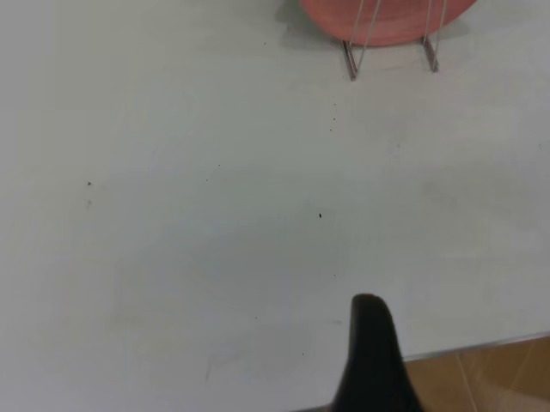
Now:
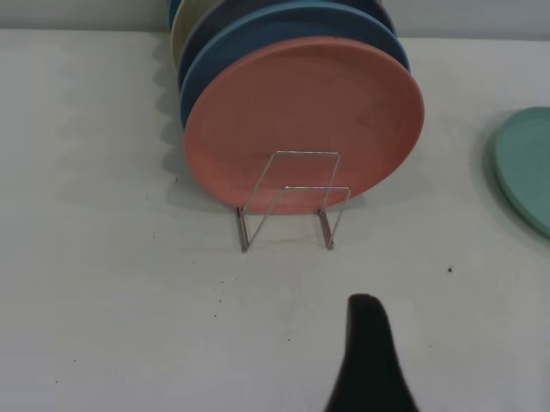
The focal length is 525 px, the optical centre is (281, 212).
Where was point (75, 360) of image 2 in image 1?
[221, 164]
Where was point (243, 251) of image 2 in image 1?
[352, 79]
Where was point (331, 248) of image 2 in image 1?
[435, 70]
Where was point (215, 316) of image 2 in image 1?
[331, 130]
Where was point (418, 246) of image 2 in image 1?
[524, 64]
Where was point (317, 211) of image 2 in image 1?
[421, 40]
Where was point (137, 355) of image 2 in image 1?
[269, 160]
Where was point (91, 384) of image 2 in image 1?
[235, 180]
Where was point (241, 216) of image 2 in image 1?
[349, 51]
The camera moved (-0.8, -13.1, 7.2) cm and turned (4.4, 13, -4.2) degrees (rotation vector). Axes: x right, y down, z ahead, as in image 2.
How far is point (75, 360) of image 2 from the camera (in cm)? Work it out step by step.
Same point in image 1: (221, 164)
Lens distortion: small
With the camera's turn undone = (221, 164) rotated by (-4.4, -13, 4.2) degrees = (98, 194)
Shift in y = 194 - 360 = -166 px
Pixels from centre = 194 - 212 = -18 px
Depth = (focal length * move down - pixels from centre * move ahead) / shift = (525 * (-13.1) - (-18) * 7.2) / (-166) = (-6877.5 - (-129.6)) / (-166) = -6747.9 / (-166) = 40.6 cm
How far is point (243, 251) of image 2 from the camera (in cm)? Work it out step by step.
Same point in image 1: (352, 79)
Lens distortion: small
With the camera's turn undone = (352, 79) rotated by (-4.4, -13, 4.2) degrees = (240, 123)
Shift in y = 123 - 251 = -128 px
Pixels from centre = 123 - 212 = -89 px
Depth = (focal length * move down - pixels from centre * move ahead) / shift = (525 * (-13.1) - (-89) * 7.2) / (-128) = (-6877.5 - (-640.8)) / (-128) = -6236.7 / (-128) = 48.7 cm
